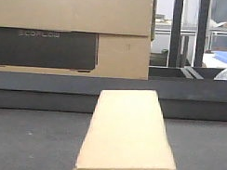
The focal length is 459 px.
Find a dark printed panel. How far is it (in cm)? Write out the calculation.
Pixel: (37, 49)
Edge pixels: (37, 67), (39, 30)
Size in the image = sqrt((39 - 37)**2 + (67 - 30)**2) = 37 px
Real size ~ 7.4 cm
Distance from the camera = focal length * real size / size in the image = 459 * 7.4 / 37 = 91.8 cm
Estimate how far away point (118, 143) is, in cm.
27.6
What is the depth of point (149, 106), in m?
0.378
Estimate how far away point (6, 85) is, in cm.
91.4
